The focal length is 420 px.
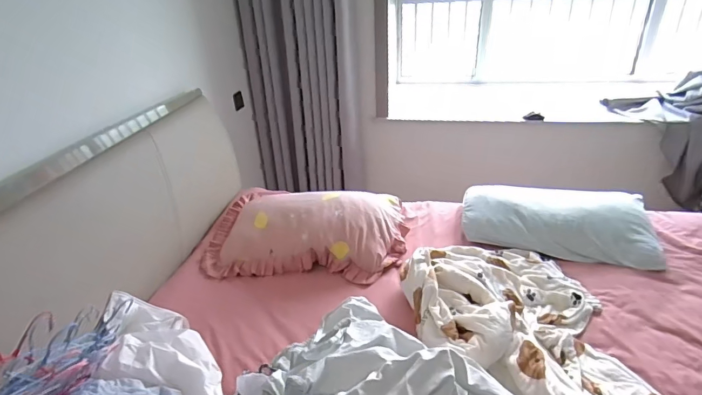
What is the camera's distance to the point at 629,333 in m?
1.19

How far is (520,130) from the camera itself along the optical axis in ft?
7.72

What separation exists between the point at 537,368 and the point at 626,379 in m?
0.26

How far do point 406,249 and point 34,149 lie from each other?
123.5 cm

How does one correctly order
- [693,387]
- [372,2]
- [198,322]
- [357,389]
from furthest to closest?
[372,2]
[198,322]
[693,387]
[357,389]

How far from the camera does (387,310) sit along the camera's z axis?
127.0 centimetres

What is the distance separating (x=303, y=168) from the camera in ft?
8.64

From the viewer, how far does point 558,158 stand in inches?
95.50

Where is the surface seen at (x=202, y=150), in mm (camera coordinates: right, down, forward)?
(-559, -176, 1593)

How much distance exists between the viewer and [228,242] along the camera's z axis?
5.057 ft

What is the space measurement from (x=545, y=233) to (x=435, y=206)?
45.7 cm

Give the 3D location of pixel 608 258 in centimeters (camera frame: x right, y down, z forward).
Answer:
(90.9, 21.6, 149.0)

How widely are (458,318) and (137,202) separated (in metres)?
1.00

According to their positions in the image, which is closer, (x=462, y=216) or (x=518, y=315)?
(x=518, y=315)

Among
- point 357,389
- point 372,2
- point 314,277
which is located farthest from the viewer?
point 372,2

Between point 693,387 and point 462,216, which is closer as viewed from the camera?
point 693,387

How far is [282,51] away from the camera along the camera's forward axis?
2320mm

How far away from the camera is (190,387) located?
102.0 cm

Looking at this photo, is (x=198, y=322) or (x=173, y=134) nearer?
(x=198, y=322)

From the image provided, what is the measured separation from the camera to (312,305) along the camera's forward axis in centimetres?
134.2

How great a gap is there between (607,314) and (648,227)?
451 millimetres

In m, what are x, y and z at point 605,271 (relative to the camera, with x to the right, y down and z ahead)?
(0.885, 0.258, 1.468)

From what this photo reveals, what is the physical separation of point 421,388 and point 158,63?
5.004ft
